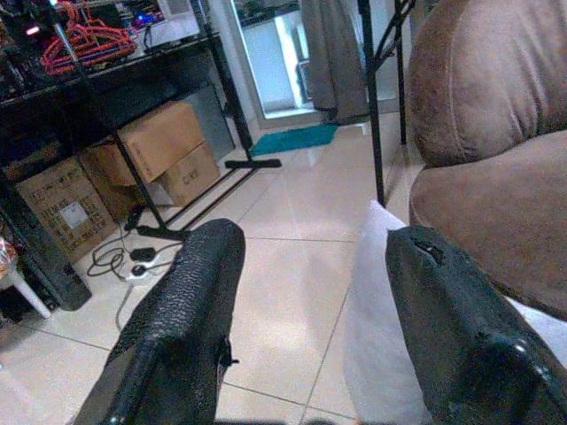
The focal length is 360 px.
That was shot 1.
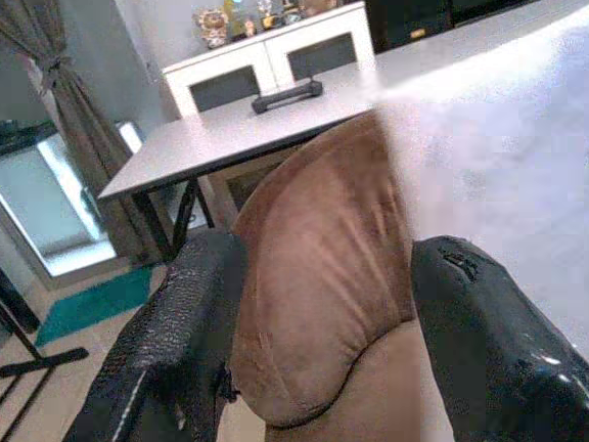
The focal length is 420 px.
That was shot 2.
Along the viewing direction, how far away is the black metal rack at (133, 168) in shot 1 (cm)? 135.0
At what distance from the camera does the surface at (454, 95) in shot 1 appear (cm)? 62.8
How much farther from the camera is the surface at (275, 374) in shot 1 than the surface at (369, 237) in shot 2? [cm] 11.3
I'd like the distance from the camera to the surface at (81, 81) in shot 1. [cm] 122.7
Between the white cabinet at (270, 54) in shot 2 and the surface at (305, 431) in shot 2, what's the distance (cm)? 114.4
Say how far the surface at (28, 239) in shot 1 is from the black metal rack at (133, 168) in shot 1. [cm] 41.2
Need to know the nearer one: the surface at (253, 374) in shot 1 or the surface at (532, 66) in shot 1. surface at (532, 66) in shot 1
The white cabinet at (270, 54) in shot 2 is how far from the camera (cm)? 136.9
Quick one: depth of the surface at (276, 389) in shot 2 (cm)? 59.4
